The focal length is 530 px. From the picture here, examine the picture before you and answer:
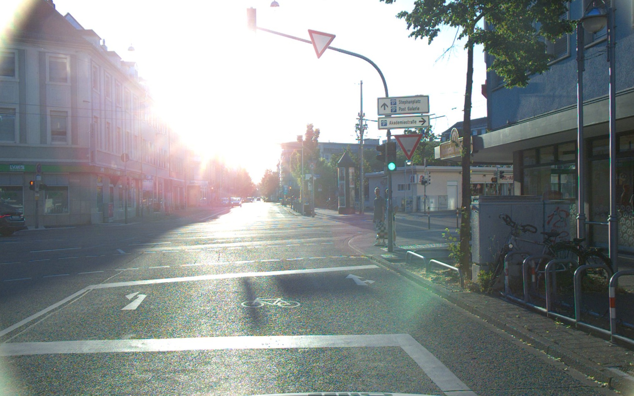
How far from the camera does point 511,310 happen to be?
281 inches

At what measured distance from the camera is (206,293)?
876 cm

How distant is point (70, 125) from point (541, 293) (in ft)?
109

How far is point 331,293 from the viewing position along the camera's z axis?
8.76m

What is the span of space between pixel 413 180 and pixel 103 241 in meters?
33.9

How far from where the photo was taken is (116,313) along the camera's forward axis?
721 cm

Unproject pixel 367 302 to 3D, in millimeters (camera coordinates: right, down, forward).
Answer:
(687, 1556, 8081)

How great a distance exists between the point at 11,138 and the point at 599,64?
32.9 m

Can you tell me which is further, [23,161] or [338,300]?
[23,161]

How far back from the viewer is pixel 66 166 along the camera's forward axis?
34.0 meters

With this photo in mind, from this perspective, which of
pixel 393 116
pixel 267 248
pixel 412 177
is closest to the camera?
pixel 393 116

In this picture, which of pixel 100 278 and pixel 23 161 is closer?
pixel 100 278

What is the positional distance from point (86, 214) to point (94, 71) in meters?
9.54

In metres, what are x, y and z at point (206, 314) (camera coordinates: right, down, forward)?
(-1.55, 1.54, 7.18)

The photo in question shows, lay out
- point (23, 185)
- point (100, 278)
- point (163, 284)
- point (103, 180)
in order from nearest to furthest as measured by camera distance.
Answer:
point (163, 284)
point (100, 278)
point (23, 185)
point (103, 180)

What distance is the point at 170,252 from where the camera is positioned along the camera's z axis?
51.2 feet

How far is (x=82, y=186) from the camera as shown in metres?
34.9

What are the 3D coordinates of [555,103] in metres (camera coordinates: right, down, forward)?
(6.62, -2.48, 15.12)

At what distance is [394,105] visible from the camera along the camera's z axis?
51.0ft

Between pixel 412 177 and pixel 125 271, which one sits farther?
pixel 412 177

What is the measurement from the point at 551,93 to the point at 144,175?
134 feet

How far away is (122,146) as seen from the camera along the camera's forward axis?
142 feet

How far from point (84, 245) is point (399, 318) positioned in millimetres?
15152
